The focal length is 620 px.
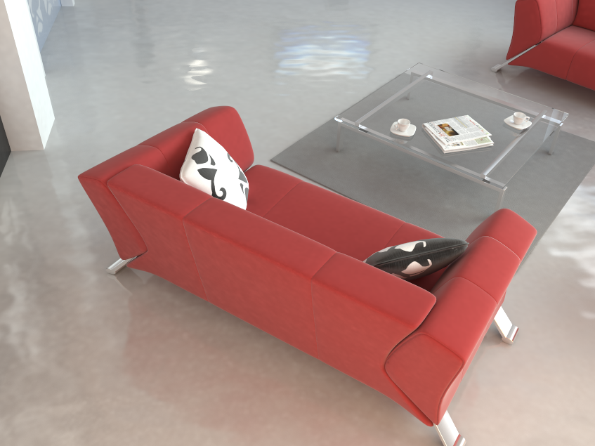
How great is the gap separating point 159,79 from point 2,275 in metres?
2.24

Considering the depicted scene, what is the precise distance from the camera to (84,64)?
16.6 feet

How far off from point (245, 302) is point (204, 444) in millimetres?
585

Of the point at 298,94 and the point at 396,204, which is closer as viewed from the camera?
the point at 396,204

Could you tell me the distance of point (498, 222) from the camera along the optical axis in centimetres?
256

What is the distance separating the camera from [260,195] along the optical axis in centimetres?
314

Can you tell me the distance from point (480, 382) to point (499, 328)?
0.30 m

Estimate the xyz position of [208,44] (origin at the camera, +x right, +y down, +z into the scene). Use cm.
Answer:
(-77, -155, 545)

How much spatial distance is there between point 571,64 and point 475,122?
1.39m

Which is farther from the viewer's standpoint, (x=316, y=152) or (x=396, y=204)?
(x=316, y=152)

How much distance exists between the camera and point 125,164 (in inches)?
108

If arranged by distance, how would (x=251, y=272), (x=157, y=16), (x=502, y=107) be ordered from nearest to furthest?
(x=251, y=272)
(x=502, y=107)
(x=157, y=16)

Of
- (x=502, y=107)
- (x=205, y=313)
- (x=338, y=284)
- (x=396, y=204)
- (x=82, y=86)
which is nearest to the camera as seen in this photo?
(x=338, y=284)

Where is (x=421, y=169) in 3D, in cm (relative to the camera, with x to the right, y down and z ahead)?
(81, -35, 405)

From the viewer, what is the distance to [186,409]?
2631 mm

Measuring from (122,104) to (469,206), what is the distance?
2.59 metres

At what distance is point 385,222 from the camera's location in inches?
118

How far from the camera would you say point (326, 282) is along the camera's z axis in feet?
7.19

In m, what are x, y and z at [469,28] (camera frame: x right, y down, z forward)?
(1.67, -1.88, 5.96)

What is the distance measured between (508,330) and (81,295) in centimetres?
209

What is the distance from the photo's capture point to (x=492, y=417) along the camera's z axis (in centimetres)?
263

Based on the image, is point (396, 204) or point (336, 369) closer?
point (336, 369)

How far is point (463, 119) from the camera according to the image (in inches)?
155
